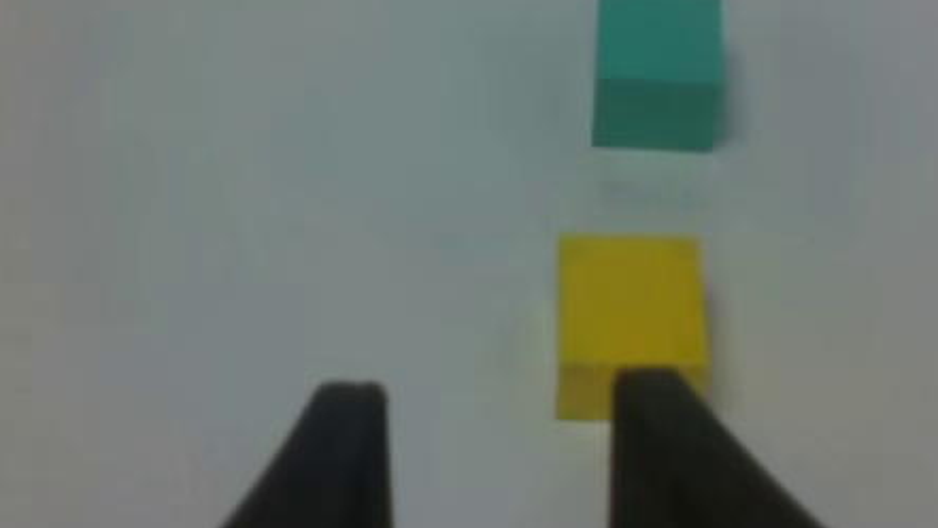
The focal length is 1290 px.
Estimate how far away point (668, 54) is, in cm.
41.1
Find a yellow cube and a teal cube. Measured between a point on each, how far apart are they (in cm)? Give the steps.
Yellow cube: pixel (632, 316), depth ≈ 36.1 cm
Teal cube: pixel (658, 62), depth ≈ 40.9 cm
Gap in the image plane ≈ 7.4 cm
Depth gap = 40.9 − 36.1 = 4.8 cm
Straight-line distance = √(gap in the image plane² + depth gap²) = √(7.4² + 4.8²) = 8.8 cm
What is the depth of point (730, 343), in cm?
38.8
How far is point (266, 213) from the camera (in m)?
0.423
